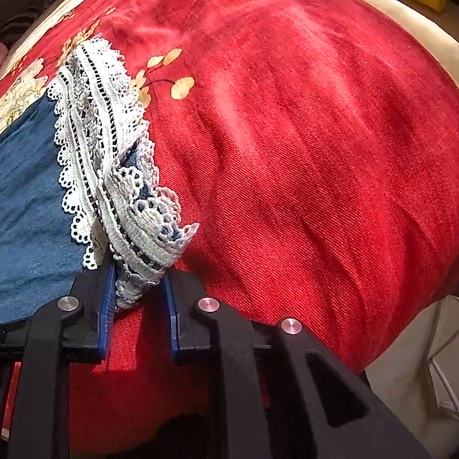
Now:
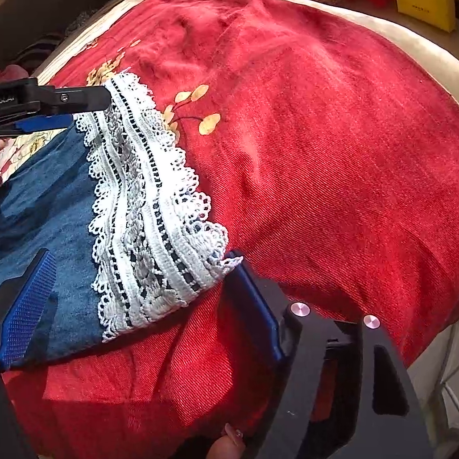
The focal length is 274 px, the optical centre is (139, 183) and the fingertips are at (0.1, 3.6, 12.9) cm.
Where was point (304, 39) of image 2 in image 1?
[283, 3]
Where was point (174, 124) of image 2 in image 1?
[145, 89]
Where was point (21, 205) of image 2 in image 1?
out of view
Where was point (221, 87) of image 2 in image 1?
[194, 50]
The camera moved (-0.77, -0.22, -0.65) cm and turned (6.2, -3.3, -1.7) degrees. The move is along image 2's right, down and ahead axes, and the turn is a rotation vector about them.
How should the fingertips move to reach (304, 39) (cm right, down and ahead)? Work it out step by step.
In image 1: (283, 3)
Lens distortion: too large to triangulate
Depth ≈ 14.4 cm
Right of the camera ≈ 11.4 cm
Down from the camera ≈ -9.9 cm
Offset = (right, down, depth) − fingertips = (11.4, -9.9, 14.4) − (0.1, 3.6, 12.9) = (11.3, -13.5, 1.5) cm
Between the fingers? no
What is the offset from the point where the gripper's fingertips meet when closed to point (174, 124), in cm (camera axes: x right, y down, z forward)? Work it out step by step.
In image 1: (145, 89)
Lens distortion: small
With the camera's turn undone = (145, 89) rotated by (-6.2, 3.3, 1.7) degrees = (163, 121)
Shift in x = 163 − 174 = -11 px
Pixels from centre = 163 − 139 = 24 px
Depth = (focal length × move right − pixels from centre × move ahead) ÷ shift = (274 × (-0.77) − 24 × (-0.65)) ÷ (-11) = (-210.98 − (-15.6)) ÷ (-11) = -195.38 ÷ (-11) = 17.8 cm
Right of the camera = (x − centre x) × depth ÷ focal length = (174 − 139) × 17.8 ÷ 274 = 2.3 cm
Down from the camera = (y − centre y) × depth ÷ focal length = (124 − 183) × 17.8 ÷ 274 = -3.8 cm
Offset = (right, down, depth) − fingertips = (2.3, -3.8, 17.8) − (0.1, 3.6, 12.9) = (2.2, -7.4, 4.9) cm
Between the fingers? no
